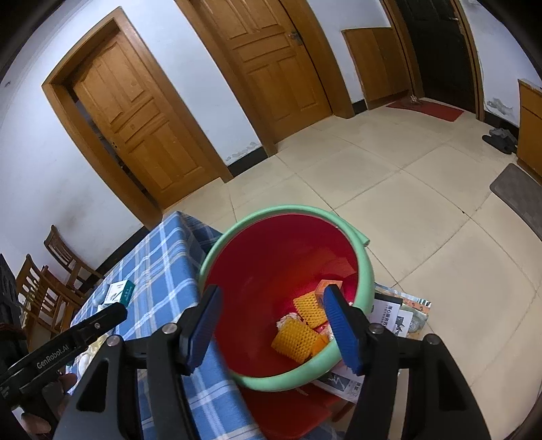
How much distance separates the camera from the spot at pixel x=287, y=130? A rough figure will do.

Its depth is about 73 inches.

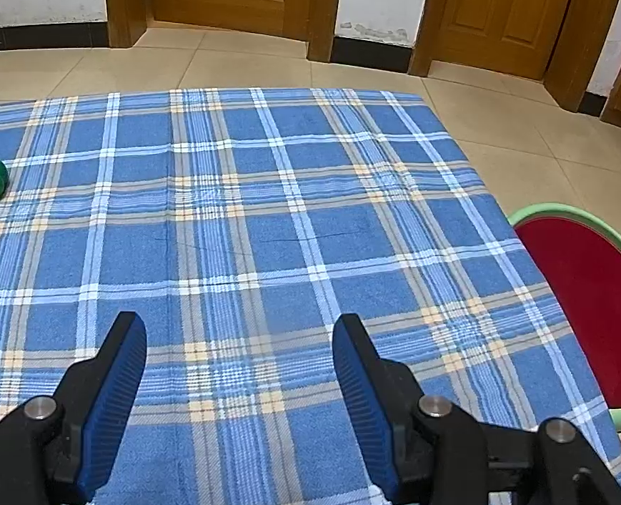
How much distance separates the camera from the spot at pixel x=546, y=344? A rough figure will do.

Its depth is about 11 inches.

